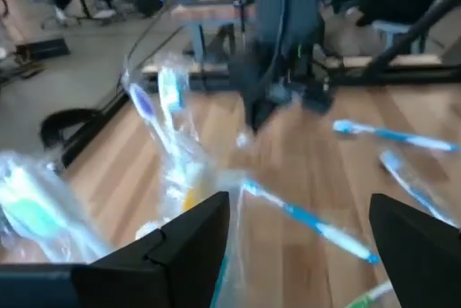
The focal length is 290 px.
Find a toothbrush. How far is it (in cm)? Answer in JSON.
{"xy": [348, 127], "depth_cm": 47.8}
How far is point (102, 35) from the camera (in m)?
4.094
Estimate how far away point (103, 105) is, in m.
0.551
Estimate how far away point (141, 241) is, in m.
0.068
